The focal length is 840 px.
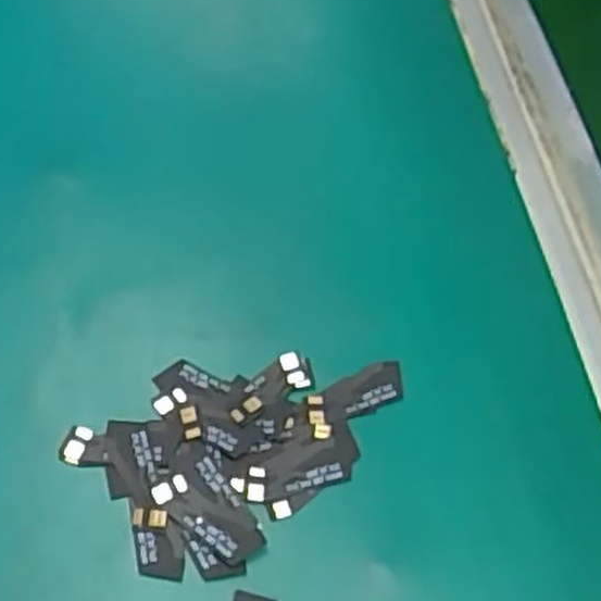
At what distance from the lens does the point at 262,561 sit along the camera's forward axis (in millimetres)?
253

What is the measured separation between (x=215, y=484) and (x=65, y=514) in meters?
0.047

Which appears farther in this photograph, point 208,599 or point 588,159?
point 588,159

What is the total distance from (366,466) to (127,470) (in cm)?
7.6

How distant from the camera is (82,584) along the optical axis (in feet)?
0.800

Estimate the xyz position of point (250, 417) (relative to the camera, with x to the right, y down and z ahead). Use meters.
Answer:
(-0.017, 0.038, 0.272)

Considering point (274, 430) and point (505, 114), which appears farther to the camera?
point (505, 114)

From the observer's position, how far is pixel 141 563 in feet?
0.817

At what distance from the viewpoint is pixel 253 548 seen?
25.3 centimetres

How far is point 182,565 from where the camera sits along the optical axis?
9.85 inches

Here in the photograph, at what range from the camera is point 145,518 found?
10.05 inches

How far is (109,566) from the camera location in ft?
0.811

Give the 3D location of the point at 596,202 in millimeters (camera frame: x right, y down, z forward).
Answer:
(115, -38, 343)

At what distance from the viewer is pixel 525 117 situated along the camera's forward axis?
1.191 ft

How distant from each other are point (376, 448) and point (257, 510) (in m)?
0.046

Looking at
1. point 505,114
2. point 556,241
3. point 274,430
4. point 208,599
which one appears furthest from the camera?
point 505,114

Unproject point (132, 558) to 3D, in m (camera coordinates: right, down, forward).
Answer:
(-0.050, 0.077, 0.249)

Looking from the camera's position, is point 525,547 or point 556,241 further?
point 556,241

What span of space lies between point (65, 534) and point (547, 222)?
21.0 centimetres

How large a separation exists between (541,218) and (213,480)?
0.165 metres

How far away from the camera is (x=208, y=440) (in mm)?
268

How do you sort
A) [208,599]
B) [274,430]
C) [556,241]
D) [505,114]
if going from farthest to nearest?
1. [505,114]
2. [556,241]
3. [274,430]
4. [208,599]

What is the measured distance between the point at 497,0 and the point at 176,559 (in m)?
0.297
